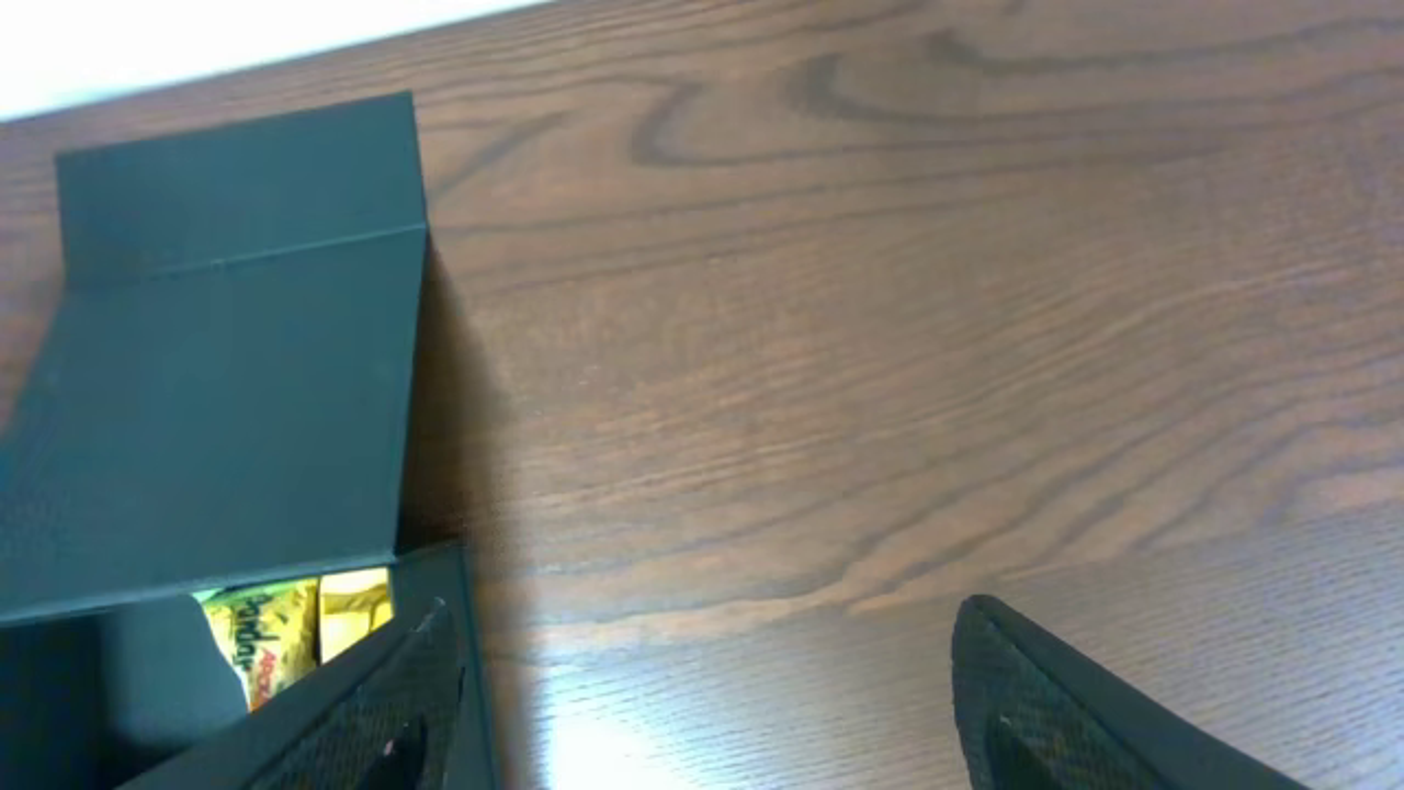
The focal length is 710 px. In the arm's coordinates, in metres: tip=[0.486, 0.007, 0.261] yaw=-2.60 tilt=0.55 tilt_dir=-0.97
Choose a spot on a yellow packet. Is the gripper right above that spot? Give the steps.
Yellow packet: pixel (259, 615)
Where the gripper would land: (715, 525)
Gap right in the picture ≈ -0.216 m
Gap up in the picture ≈ -0.044 m
Picture right, in the arm's axes = (cos(yaw), sin(yaw)) = (cos(-2.60), sin(-2.60)) = (-0.857, -0.516)
Picture up, in the arm's axes = (-sin(yaw), cos(yaw)) = (0.516, -0.857)
Move = gap right * picture right + gap up * picture up = -0.216 * (-0.857, -0.516) + (-0.044) * (0.516, -0.857) = (0.162, 0.149) m
New position = tip + move = (0.486, 0.007) + (0.162, 0.149) = (0.648, 0.156) m
Distance to move = sqrt(0.162^2 + 0.149^2) = 0.220 m
Lined up (within 0.02 m)? 0.220 >= 0.02, so no
